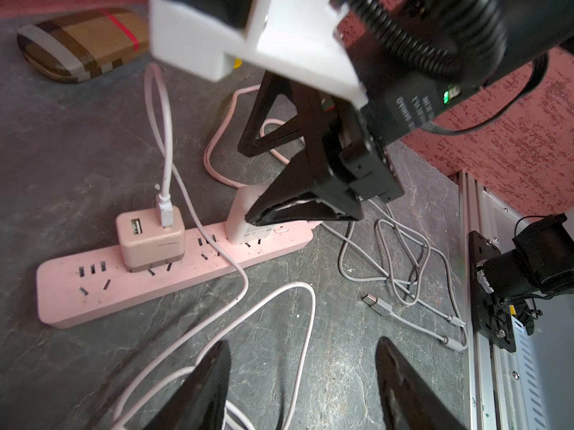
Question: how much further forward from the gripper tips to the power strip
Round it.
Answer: Moving straight along its axis, the tool tip reaches the level of the power strip after 0.07 m.

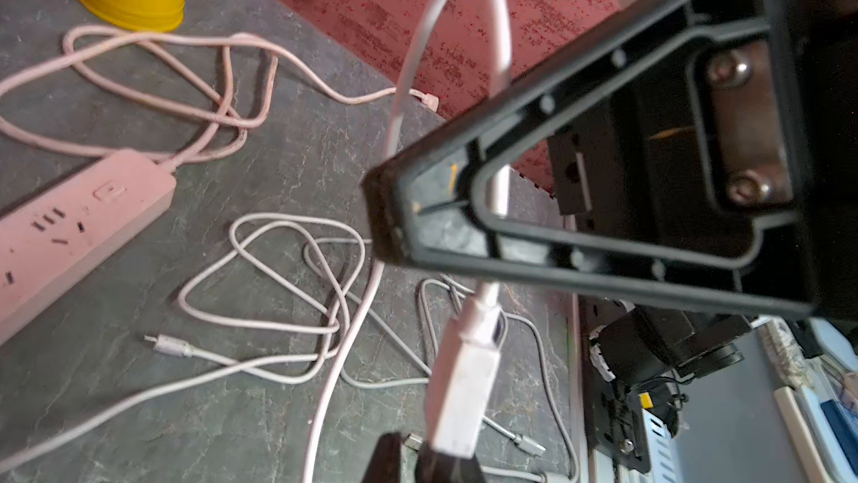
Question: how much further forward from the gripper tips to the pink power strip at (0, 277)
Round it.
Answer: Moving straight along its axis, the tool tip reaches the level of the pink power strip after 0.12 m.

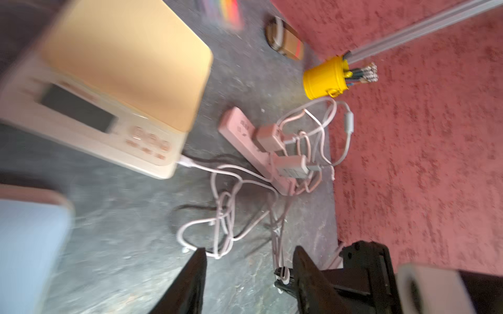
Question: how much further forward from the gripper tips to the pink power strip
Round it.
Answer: Moving straight along its axis, the tool tip reaches the level of the pink power strip after 0.21 m.

